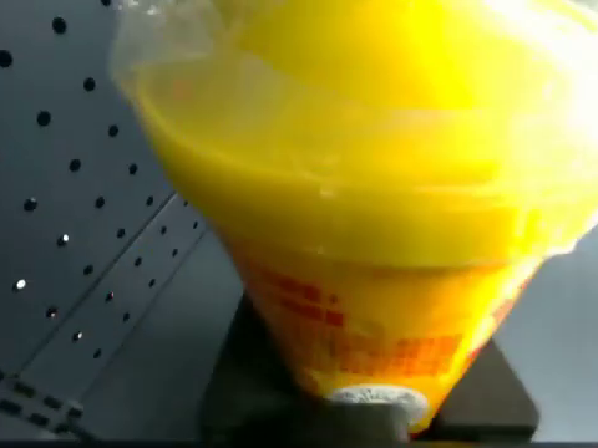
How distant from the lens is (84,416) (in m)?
0.23

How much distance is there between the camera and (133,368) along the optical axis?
9.53 inches

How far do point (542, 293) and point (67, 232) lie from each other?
0.27 m

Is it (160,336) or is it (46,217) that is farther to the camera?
(160,336)

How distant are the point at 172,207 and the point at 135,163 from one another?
0.144 ft

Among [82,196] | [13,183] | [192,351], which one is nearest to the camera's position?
[13,183]

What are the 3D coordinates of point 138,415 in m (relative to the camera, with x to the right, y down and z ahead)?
(-0.087, 0.105, 0.225)

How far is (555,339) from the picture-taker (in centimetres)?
23.1

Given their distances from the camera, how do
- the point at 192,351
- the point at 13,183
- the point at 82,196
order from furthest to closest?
the point at 192,351 > the point at 82,196 > the point at 13,183

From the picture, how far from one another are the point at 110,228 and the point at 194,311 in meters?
0.07

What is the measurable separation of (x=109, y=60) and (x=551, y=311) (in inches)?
11.00

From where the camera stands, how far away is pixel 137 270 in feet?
0.83

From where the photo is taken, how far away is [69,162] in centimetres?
19.7

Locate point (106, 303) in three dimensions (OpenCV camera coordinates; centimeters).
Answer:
(-10.9, 4.5, 23.7)

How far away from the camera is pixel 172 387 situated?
0.23m

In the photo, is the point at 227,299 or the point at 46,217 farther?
the point at 227,299

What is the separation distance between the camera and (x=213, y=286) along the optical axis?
0.899 feet

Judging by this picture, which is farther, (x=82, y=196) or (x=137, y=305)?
(x=137, y=305)

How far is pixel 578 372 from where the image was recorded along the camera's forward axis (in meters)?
0.22

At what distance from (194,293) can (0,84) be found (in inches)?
6.13

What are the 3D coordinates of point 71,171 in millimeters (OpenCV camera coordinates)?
(-108, -25, 200)

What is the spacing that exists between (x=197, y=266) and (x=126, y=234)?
0.191 ft

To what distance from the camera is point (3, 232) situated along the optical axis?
0.577 ft
